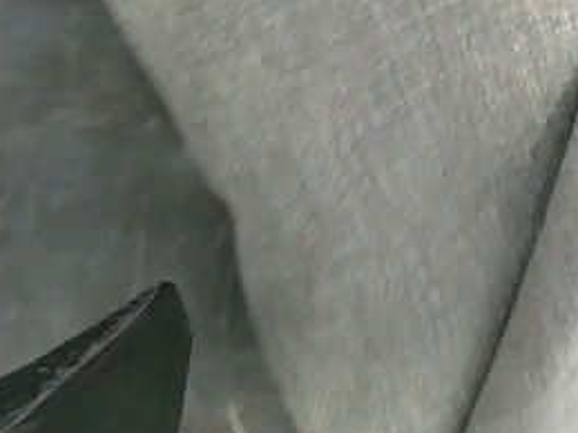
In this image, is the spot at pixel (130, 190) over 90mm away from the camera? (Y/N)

Y

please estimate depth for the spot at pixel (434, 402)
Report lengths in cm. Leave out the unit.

17.3

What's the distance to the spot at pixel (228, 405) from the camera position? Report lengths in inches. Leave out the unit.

6.9

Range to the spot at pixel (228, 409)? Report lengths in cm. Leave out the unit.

17.4

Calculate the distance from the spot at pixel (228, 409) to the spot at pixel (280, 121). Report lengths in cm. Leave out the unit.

5.4

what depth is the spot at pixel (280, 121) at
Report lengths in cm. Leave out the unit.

15.4

